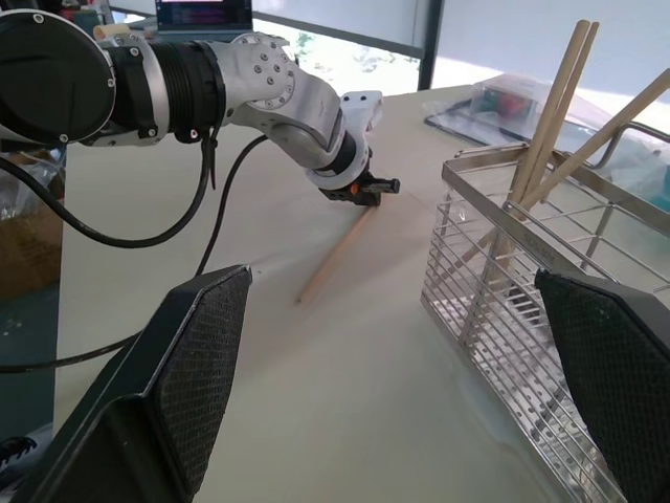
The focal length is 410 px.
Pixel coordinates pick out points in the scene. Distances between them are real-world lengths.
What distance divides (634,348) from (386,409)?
0.23m

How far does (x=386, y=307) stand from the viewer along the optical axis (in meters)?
0.36

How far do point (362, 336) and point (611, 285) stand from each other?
26.0 cm

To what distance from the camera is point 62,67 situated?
8.07 inches

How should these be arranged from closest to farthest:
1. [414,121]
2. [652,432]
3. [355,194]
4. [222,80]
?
[652,432] < [222,80] < [355,194] < [414,121]

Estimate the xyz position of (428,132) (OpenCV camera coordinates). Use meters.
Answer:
(0.162, -0.194, 0.674)

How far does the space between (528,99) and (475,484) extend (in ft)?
2.01

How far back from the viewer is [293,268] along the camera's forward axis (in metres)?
0.39

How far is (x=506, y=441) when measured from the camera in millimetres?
262

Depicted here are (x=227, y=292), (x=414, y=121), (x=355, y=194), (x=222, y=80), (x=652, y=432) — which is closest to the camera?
(x=652, y=432)

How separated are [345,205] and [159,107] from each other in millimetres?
263

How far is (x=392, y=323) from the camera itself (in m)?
0.34

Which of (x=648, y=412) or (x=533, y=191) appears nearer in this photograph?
(x=648, y=412)

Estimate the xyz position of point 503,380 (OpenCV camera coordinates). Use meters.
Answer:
(0.119, 0.089, 0.281)

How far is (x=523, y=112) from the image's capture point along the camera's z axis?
0.68 meters

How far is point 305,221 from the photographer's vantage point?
0.46 meters

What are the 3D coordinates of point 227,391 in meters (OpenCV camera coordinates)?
(-0.021, 0.029, 0.085)

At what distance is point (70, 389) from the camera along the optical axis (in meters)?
0.29

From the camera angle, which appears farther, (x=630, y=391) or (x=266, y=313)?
(x=266, y=313)

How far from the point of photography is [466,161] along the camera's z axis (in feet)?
0.91

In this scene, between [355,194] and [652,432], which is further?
[355,194]

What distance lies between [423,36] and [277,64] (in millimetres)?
948

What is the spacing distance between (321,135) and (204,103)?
0.10 metres
